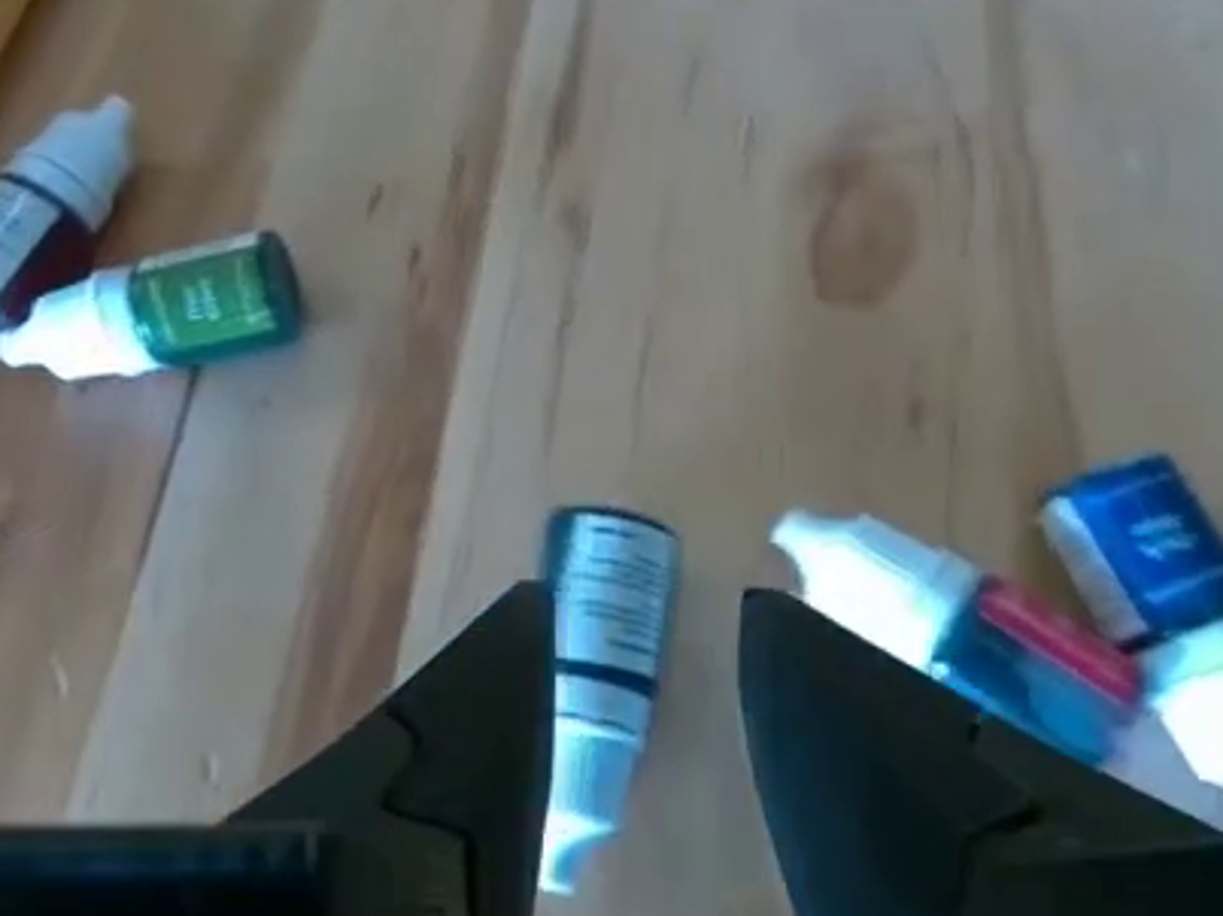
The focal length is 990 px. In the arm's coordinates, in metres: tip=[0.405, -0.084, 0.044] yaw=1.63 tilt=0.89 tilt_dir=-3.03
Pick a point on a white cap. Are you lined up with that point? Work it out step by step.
White cap: pixel (77, 159)
Spot straight below the gripper: (663, 698)
Gap right in the image ≈ -0.100 m
Gap up in the image ≈ 0.098 m
Image right, in the arm's axes = (cos(yaw), sin(yaw)) = (cos(1.63), sin(1.63)) = (-0.059, 0.998)
Image up, in the arm's axes = (-sin(yaw), cos(yaw)) = (-0.998, -0.059)
Move = gap right × image right + gap up × image up = -0.100 × (-0.059, 0.998) + 0.098 × (-0.998, -0.059) = (-0.092, -0.106) m
New position = tip + move = (0.405, -0.084) + (-0.092, -0.106) = (0.313, -0.190) m
Length of the move = √((-0.092)² + (-0.106)²) = 0.140 m
Lined up (within 0.02 m)? 0.140 ≥ 0.02, so no
